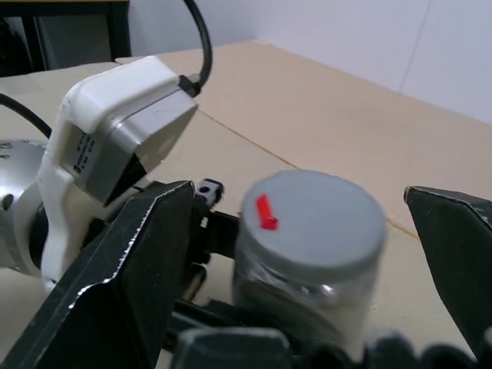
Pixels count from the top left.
Operator: how wide the grey lid at (308, 246) is in millimeters?
Robot: 58 millimetres.
Operator: In this picture, how far from the camera is the grey lid at (308, 246) in millimeters?
Robot: 130 millimetres.
